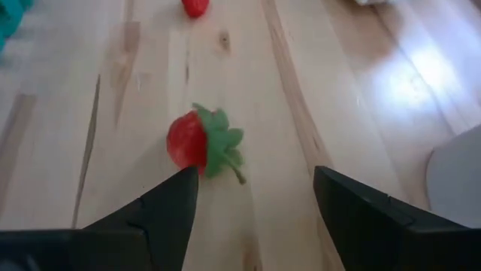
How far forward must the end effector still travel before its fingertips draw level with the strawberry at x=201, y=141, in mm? ~24 millimeters
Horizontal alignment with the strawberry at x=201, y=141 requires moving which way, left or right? Left
